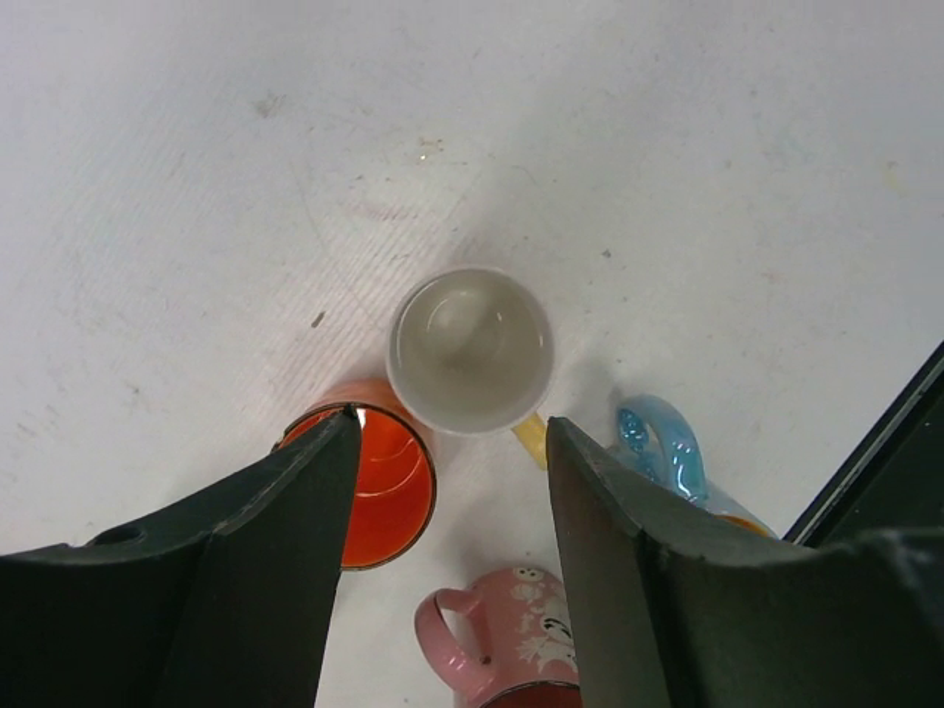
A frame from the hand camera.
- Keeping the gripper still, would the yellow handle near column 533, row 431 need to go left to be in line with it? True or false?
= true
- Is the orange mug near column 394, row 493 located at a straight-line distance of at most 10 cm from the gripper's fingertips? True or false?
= false
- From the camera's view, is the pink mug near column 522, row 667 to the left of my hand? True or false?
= false
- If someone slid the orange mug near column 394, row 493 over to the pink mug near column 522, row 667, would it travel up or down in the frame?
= down
